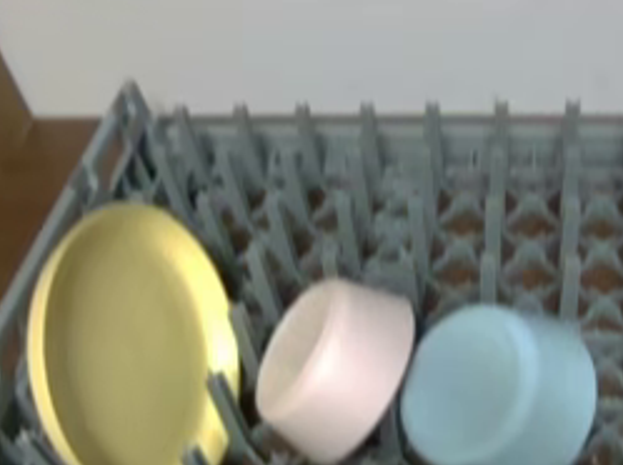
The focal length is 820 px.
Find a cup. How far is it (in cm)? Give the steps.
Pixel: (499, 398)
Edge pixels: (405, 381), (590, 427)
Span in the image = √((590 - 405)² + (427 - 381)²) = 191 px
Actual span ≈ 10.7 cm
Distance from the camera = focal length · actual span / span in the image = 820 · 10.7 / 191 = 45.9 cm
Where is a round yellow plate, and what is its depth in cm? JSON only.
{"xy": [131, 331], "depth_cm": 50.3}
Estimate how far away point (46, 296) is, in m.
0.421
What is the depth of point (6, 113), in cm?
82.8
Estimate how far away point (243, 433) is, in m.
0.540
